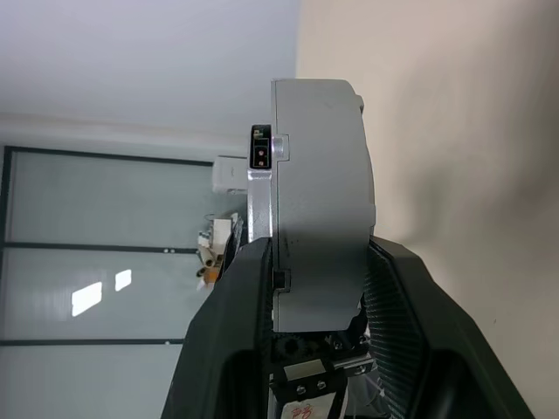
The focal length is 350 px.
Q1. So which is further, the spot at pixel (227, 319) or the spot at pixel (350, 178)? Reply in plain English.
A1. My answer is the spot at pixel (350, 178).

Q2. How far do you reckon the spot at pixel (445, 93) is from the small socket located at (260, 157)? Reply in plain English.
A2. 6.6 in or so.

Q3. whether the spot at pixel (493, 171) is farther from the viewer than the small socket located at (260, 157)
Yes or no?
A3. Yes

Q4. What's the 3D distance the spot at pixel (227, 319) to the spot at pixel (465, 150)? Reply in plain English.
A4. I'd say 7.5 in.

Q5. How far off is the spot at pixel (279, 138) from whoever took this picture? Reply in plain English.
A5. Roughly 3.8 in from the viewpoint.

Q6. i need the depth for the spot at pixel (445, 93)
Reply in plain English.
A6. Looks like 8.7 in.

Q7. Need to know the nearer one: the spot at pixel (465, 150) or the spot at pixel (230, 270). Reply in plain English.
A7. The spot at pixel (230, 270) is nearer.

